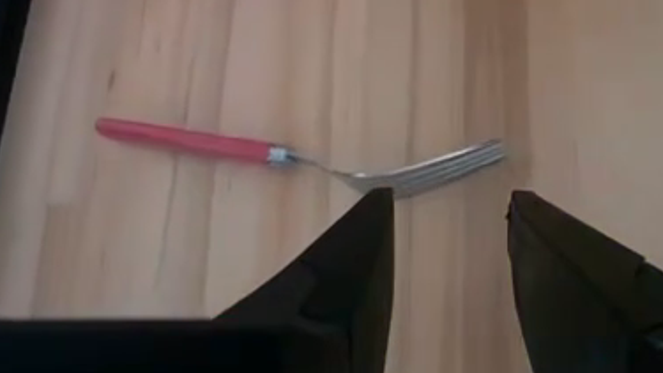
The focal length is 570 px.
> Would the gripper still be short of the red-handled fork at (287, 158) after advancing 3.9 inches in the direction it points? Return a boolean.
True
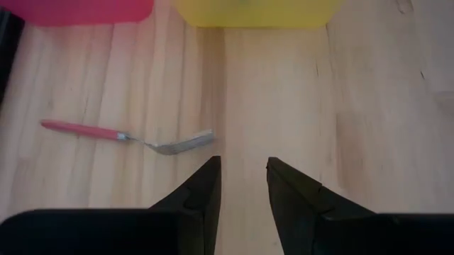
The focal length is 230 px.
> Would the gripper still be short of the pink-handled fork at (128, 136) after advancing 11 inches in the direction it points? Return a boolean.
False
